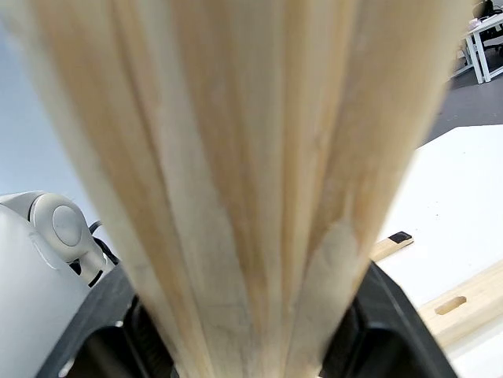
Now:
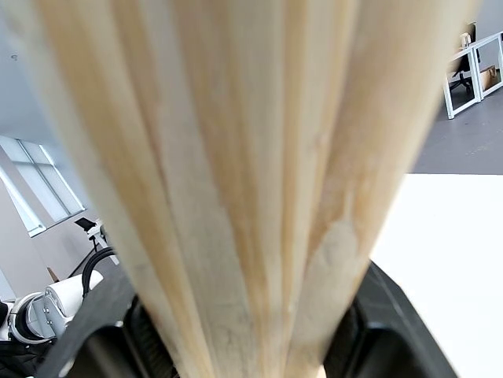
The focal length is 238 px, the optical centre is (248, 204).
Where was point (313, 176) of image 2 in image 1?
moved
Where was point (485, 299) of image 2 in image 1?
out of view
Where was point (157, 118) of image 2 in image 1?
moved
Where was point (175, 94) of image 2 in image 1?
moved
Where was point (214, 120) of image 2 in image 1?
moved
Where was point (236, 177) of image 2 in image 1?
moved
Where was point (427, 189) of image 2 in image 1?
out of view
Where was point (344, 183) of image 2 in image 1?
moved
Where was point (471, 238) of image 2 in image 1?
out of view
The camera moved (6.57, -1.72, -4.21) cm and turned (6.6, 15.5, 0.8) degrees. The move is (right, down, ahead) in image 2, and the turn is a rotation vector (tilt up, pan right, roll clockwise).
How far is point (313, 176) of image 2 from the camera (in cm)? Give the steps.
Same point in image 1: it moved, so can't triangulate
Depth ~ 4.3 cm
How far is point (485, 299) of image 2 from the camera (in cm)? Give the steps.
Same point in image 1: out of view, so can't triangulate
Depth ~ 24.6 cm
